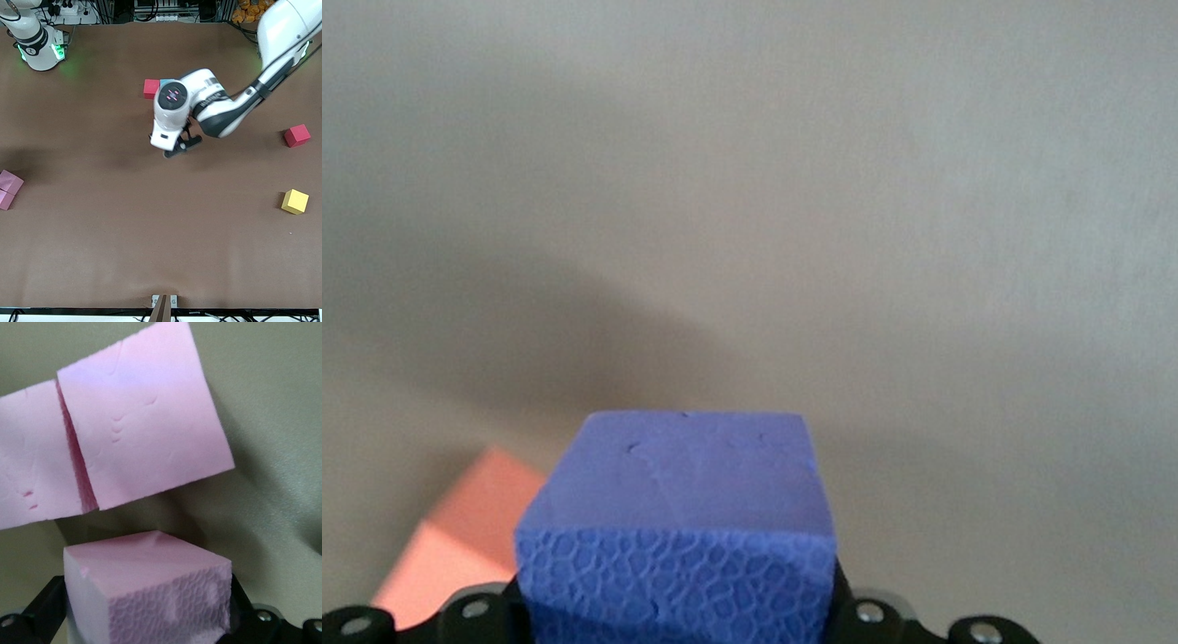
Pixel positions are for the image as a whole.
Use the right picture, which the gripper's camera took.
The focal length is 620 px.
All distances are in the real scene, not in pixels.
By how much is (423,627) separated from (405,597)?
0.152 m

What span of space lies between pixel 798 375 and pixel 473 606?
0.174m

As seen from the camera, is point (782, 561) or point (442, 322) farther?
point (442, 322)

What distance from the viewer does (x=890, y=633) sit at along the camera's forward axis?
0.107 metres

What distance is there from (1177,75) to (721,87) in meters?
0.166

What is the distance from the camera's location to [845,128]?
239 millimetres

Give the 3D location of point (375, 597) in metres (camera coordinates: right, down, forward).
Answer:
(-0.194, 0.143, 0.307)

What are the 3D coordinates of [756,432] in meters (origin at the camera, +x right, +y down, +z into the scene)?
(0.001, 0.028, 0.155)

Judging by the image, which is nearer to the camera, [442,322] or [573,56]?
[573,56]

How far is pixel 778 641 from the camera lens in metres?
0.115

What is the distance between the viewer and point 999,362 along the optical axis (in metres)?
0.262

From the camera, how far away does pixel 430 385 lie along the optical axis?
0.898ft

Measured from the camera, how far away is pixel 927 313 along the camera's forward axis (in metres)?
0.258

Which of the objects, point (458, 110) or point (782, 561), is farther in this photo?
point (458, 110)

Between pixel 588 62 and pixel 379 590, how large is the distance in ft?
0.917

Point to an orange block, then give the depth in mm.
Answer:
(454, 546), 229 mm

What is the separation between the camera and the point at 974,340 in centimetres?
26.0

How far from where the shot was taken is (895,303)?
10.12 inches

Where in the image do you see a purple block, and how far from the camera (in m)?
(676, 562), 0.111 m
